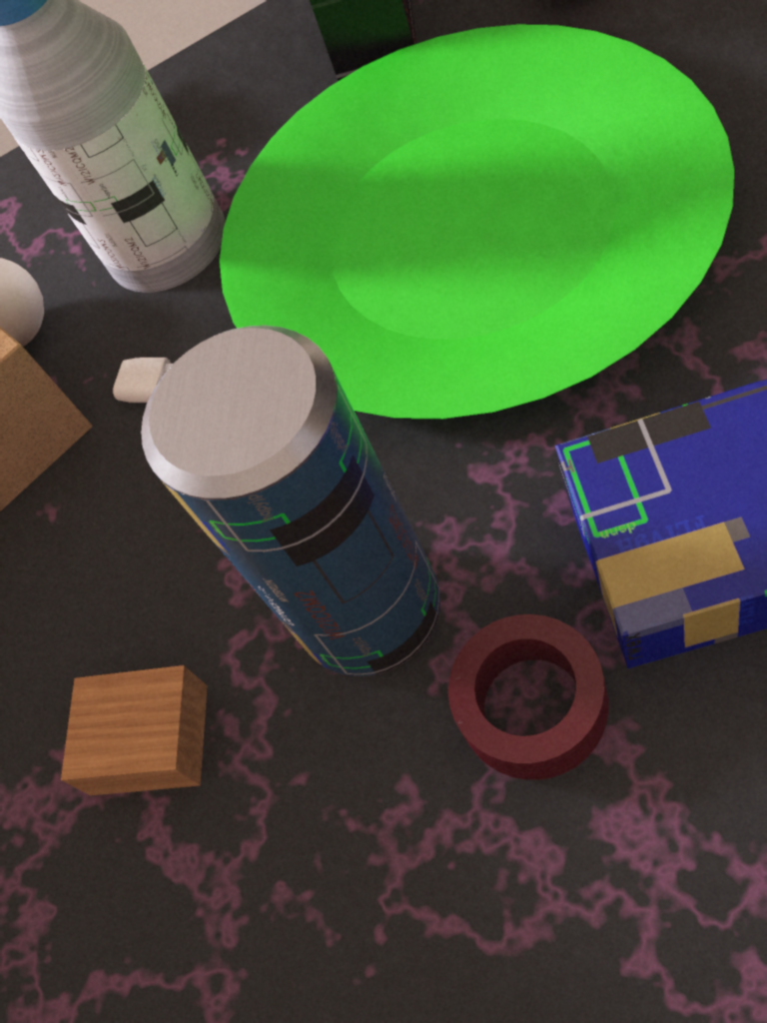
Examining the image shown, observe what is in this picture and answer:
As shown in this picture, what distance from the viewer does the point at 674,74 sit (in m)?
0.450

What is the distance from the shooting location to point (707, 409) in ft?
1.161

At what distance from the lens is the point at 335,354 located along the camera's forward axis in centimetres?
43.0

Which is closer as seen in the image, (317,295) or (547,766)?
(547,766)

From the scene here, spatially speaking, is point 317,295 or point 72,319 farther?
point 72,319

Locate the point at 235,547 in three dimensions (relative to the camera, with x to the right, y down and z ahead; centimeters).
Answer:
(-4.0, 1.0, 28.8)

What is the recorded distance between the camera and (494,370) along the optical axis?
0.406 meters

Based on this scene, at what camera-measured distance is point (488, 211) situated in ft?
1.498

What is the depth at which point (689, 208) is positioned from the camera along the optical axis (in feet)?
1.370

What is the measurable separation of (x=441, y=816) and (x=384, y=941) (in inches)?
1.62

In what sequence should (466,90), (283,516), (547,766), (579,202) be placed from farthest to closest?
(466,90), (579,202), (547,766), (283,516)

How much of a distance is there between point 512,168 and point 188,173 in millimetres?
140

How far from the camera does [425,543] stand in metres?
0.391

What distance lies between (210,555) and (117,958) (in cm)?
14.5

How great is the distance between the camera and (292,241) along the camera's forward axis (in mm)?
470

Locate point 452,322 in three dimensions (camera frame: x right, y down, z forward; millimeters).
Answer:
(28, -76, 432)

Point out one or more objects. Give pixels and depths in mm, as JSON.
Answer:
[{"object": "plate", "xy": [481, 217], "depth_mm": 456}, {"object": "plug", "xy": [139, 378], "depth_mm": 455}]

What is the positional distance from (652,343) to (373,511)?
164 millimetres
